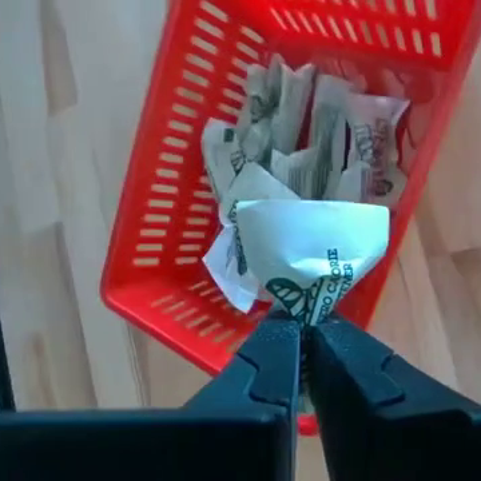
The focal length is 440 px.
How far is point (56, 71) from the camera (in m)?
0.295
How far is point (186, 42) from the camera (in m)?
0.176
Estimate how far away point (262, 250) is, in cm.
9.1
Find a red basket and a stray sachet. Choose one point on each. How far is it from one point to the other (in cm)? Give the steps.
Red basket: at (396, 44), depth ~ 16.9 cm
Stray sachet: at (315, 241), depth ~ 9.0 cm
Gap in the image plane ~ 8.7 cm
Depth gap = 16.9 - 9.0 = 7.9 cm
Total distance = sqrt(gap in the image plane**2 + depth gap**2) = sqrt(8.7**2 + 7.9**2) = 11.8 cm
